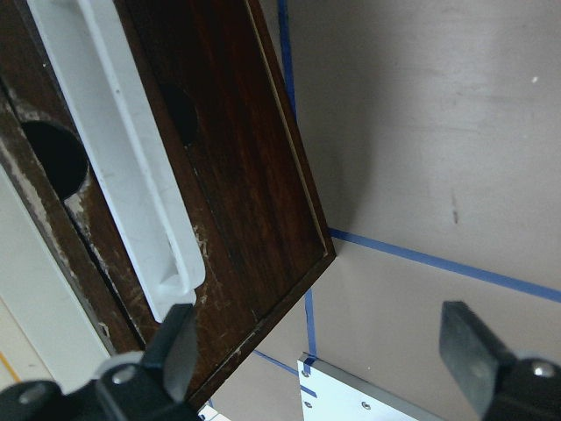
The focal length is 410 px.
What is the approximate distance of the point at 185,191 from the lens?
252 millimetres

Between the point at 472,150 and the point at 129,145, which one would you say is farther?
the point at 472,150

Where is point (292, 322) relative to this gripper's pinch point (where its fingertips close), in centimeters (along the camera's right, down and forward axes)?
(-0.6, 9.4, 32.2)

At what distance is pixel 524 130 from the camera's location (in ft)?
0.808

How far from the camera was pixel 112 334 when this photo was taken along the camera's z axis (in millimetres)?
216

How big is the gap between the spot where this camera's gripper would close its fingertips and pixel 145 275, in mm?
110

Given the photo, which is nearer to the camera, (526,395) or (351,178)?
(526,395)

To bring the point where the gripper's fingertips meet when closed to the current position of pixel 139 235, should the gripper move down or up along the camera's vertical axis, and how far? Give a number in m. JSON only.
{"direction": "up", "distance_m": 0.024}

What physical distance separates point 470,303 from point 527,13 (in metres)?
0.210

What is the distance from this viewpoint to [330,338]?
1.489 ft

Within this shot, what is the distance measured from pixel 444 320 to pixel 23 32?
0.216 meters

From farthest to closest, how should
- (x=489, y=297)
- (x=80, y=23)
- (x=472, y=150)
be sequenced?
(x=489, y=297) → (x=472, y=150) → (x=80, y=23)

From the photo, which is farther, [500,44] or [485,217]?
[485,217]

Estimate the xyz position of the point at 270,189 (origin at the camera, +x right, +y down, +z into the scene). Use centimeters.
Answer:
(-1.3, -1.5, 31.2)

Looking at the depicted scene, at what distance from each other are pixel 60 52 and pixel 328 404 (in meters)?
0.467

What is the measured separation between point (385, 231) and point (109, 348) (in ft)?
0.731

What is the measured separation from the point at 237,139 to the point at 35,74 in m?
0.128

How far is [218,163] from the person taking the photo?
0.274m

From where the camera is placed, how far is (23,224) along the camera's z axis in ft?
0.621

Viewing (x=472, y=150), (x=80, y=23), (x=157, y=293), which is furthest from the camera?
(x=472, y=150)

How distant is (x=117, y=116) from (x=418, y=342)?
1.049 feet

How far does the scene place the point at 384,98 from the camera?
28.8cm

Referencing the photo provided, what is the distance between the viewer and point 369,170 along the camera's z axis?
0.322m

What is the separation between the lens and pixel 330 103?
314mm

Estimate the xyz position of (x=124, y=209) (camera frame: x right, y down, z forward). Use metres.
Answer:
(-0.085, 0.000, 0.214)

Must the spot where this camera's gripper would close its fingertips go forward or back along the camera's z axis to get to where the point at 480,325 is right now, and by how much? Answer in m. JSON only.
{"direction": "back", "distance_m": 0.035}

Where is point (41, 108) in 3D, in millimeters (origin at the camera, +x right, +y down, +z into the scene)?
(-115, -47, 191)
